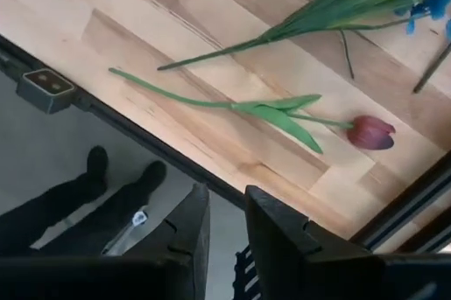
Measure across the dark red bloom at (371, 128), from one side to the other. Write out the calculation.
Real span ≈ 3.6 cm
Edges: (368, 149), (373, 116)
Span in pixels = √((373 - 368)² + (149 - 116)²) = 33 px
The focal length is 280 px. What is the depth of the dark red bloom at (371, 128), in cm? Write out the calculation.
Depth = focal length × real span / span in pixels = 280 × 3.6 / 33 = 30.5 cm
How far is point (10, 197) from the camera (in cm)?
145.6
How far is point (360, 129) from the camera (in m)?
0.299
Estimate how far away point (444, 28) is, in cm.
27.4
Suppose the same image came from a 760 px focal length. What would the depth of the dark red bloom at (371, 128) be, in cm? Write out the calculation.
Depth = focal length × real span / span in pixels = 760 × 3.6 / 33 = 82.9 cm
